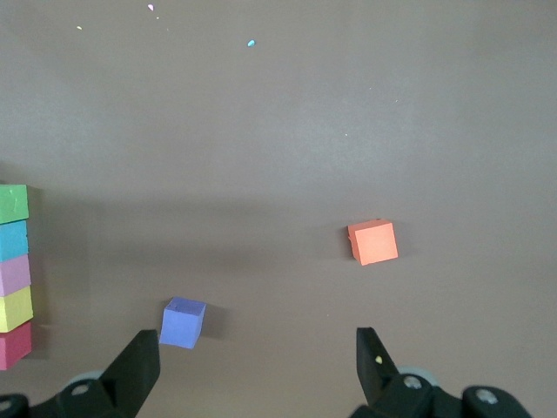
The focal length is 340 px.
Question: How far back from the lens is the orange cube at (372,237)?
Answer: 541mm

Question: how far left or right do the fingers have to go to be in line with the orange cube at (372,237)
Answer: right: 161mm

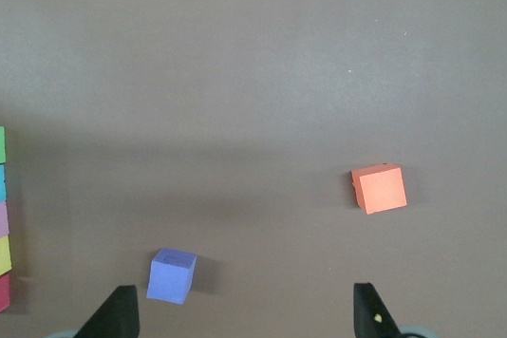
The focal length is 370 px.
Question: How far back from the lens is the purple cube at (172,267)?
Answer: 566mm

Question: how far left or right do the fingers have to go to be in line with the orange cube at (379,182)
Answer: right: 173mm

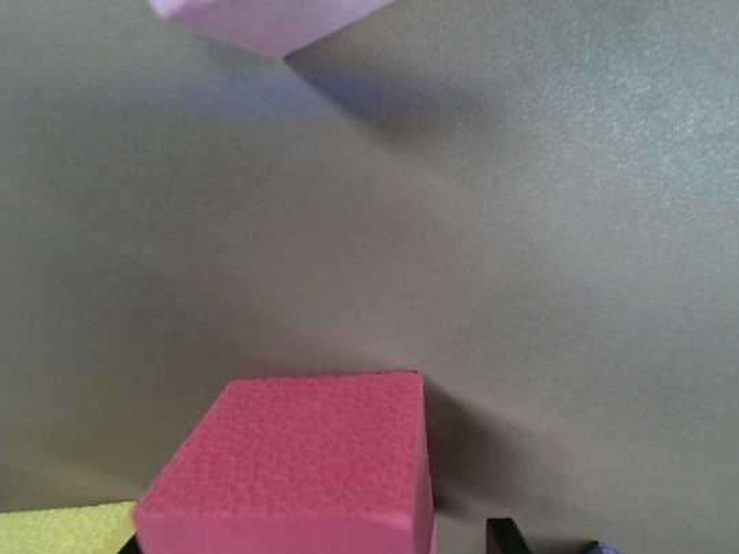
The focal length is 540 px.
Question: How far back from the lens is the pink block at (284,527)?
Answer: 103mm

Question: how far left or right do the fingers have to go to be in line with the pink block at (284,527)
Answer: left: 5mm

